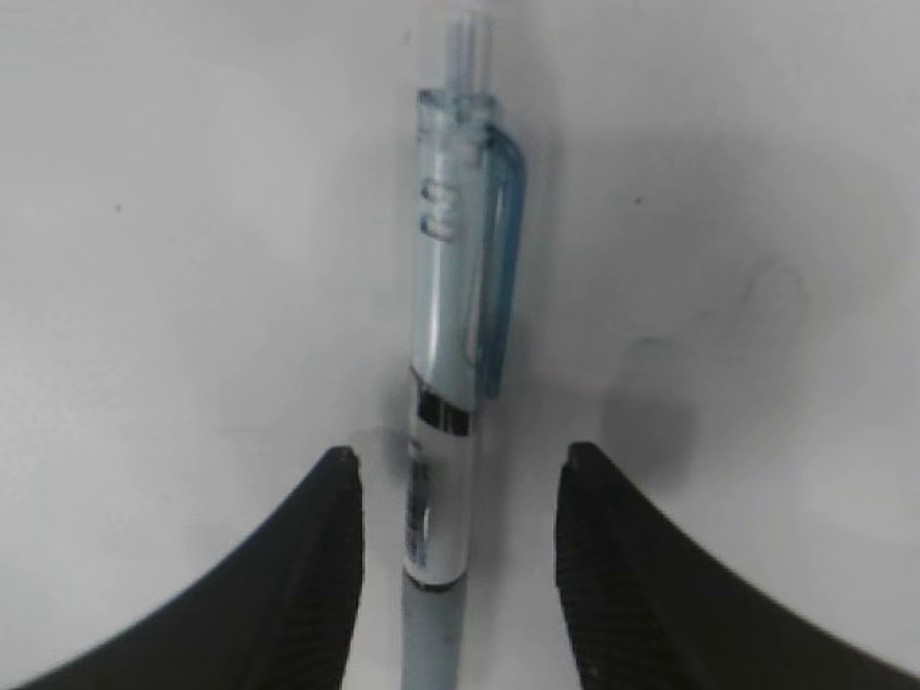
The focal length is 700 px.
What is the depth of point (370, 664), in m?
0.151
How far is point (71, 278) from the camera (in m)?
0.118
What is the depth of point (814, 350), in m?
0.113
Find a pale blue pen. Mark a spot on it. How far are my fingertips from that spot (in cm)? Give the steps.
Where the fingertips would meet: at (455, 466), depth ~ 12.1 cm
Pale blue pen: at (470, 164), depth ~ 9.6 cm
Ahead = object depth - fingertip depth = 9.6 - 12.1 = -2.5 cm
Right of the fingertips ~ 0.2 cm
Down from the fingertips ~ -4.6 cm
Straight-line distance = sqrt(ahead**2 + right**2 + down**2) = sqrt((-2.5)**2 + 0.2**2 + (-4.6)**2) = 5.2 cm
